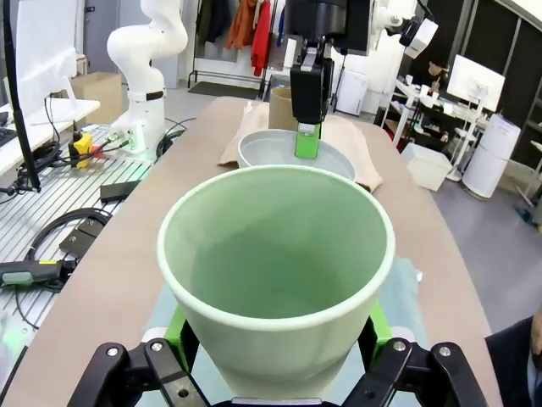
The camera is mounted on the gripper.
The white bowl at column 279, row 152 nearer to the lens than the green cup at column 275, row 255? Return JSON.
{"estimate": false}
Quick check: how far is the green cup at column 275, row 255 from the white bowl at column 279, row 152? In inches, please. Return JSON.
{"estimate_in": 8}
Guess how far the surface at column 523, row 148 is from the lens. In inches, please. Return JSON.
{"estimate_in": 159}
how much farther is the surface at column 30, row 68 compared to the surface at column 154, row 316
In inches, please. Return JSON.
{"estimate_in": 12}
